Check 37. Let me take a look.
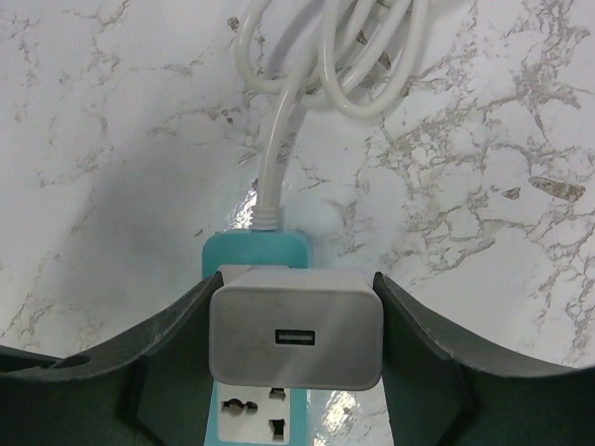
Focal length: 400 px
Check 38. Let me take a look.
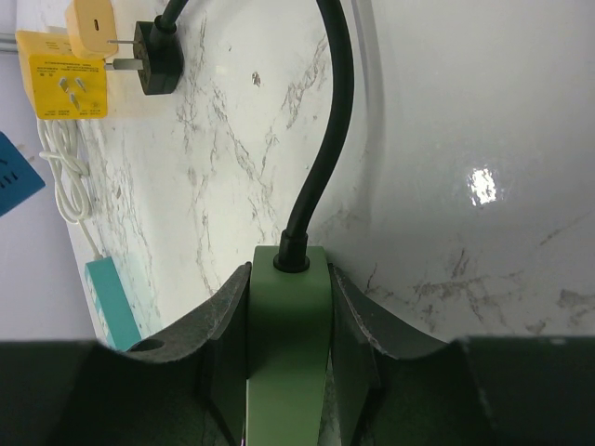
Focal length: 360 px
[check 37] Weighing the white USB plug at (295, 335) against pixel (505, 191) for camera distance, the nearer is the white USB plug at (295, 335).
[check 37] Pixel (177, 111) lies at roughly 8in from the camera.
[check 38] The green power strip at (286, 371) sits 5in from the camera.
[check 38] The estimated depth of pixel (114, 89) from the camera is 13in.
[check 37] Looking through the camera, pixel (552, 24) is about 8in away.
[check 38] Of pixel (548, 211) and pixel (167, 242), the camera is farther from pixel (167, 242).
